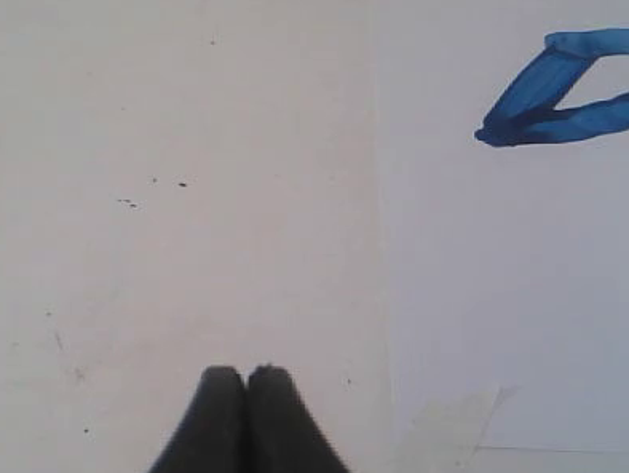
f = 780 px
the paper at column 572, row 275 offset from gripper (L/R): right 11.9 centimeters
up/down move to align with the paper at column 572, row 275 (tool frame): down 4.8 centimeters
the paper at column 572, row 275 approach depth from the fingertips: 15.7 centimeters
